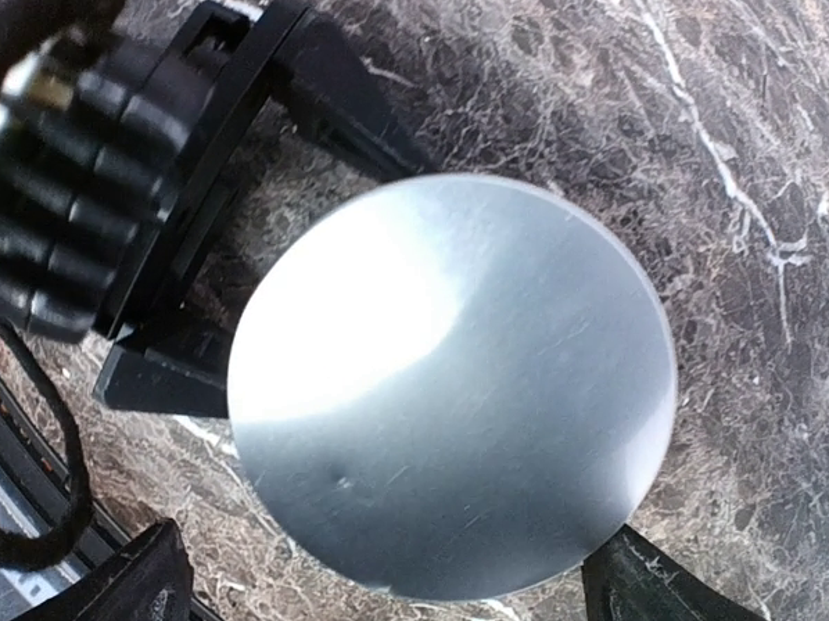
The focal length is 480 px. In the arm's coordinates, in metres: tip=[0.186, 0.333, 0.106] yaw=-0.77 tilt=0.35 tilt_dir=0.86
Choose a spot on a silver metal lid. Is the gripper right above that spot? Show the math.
Silver metal lid: at (451, 369)
Where the gripper would land: (386, 552)
Gap right in the picture ≈ 0.012 m
Gap up in the picture ≈ 0.044 m
Picture right, in the arm's axes = (cos(yaw), sin(yaw)) = (cos(-0.77), sin(-0.77)) = (0.718, -0.696)
Picture up, in the arm's axes = (-sin(yaw), cos(yaw)) = (0.696, 0.718)
Move = gap right × picture right + gap up × picture up = 0.012 × (0.718, -0.696) + 0.044 × (0.696, 0.718) = (0.039, 0.023) m
Target = tip + move = (0.186, 0.333) + (0.039, 0.023) = (0.225, 0.356) m
Distance to move = √(0.039² + 0.023²) = 0.045 m
Lined up (within 0.02 m)? 0.045 ≥ 0.02, so no
